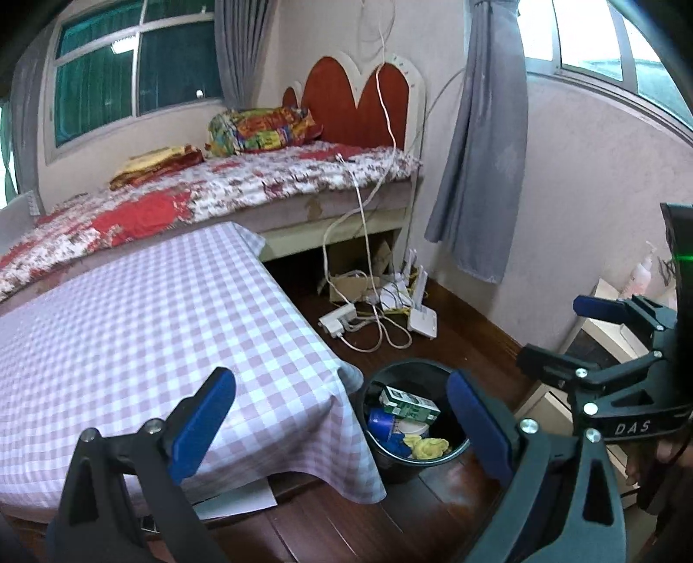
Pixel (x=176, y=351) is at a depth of 0.276 meters.
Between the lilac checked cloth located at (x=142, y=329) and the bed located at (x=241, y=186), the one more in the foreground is the lilac checked cloth.
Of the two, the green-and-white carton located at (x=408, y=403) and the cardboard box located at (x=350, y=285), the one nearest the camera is the green-and-white carton.
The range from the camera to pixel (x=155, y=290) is 0.377 meters.
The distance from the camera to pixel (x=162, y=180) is 0.812 meters.
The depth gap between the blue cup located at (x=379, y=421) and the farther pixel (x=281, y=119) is 0.791 meters.
